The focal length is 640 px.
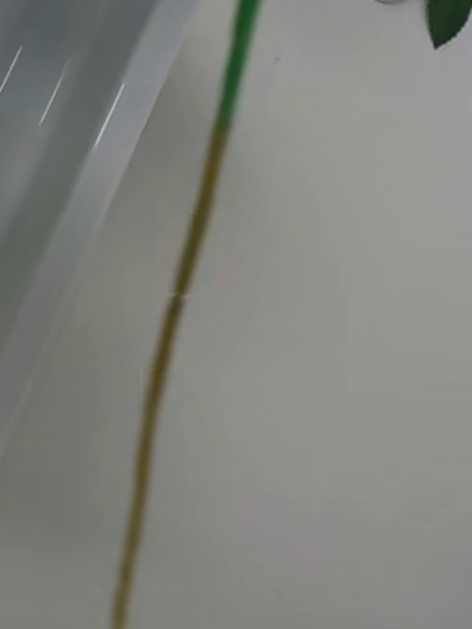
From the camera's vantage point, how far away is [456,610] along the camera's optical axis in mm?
404

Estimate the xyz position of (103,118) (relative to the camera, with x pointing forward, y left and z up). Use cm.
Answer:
(20.4, 4.0, 6.0)

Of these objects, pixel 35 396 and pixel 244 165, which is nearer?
pixel 35 396

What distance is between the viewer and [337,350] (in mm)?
316

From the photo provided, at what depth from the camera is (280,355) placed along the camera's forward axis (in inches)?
11.55

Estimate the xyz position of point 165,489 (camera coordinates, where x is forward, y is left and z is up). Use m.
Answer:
(0.260, 0.029, -0.072)

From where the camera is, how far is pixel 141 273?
0.248 metres

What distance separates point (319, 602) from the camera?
0.321 m

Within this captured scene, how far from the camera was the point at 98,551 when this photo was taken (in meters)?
0.243

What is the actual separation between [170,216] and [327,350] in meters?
0.106

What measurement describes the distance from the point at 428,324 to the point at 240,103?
0.168 meters

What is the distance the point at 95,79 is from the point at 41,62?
0.018 m

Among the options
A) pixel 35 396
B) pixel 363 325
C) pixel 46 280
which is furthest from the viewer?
pixel 363 325

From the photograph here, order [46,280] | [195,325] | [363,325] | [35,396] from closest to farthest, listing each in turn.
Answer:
[46,280], [35,396], [195,325], [363,325]

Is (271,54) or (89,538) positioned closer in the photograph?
(89,538)

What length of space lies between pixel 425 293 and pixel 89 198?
8.58 inches

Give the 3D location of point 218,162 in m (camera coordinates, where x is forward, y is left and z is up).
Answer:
(0.266, 0.007, 0.061)

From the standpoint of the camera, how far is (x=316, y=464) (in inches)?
12.31

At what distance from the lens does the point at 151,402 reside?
254mm

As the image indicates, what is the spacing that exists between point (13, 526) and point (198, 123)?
0.547ft

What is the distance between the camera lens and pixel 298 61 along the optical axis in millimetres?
289

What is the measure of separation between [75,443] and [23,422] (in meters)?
0.022

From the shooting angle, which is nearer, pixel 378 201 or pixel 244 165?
pixel 244 165
